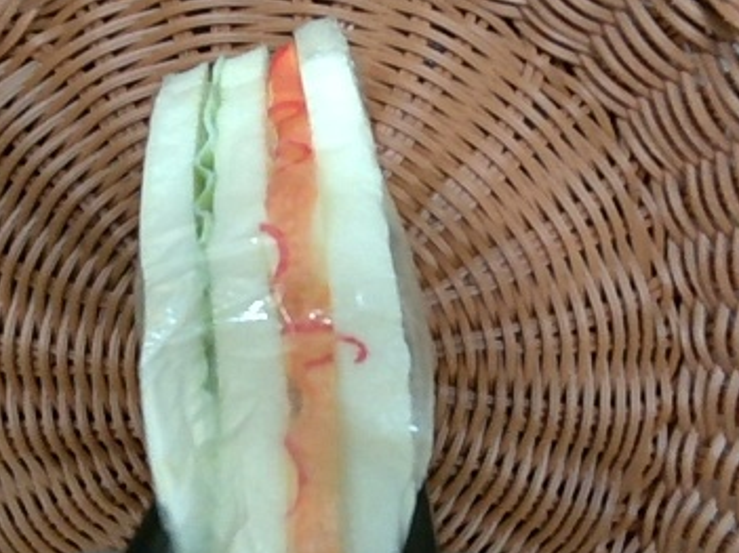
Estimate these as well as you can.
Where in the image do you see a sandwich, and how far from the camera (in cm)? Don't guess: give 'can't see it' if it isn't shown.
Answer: [278, 413], 13.7 cm
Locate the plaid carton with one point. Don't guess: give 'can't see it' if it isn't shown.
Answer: can't see it
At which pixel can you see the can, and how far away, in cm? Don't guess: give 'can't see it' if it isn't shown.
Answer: can't see it
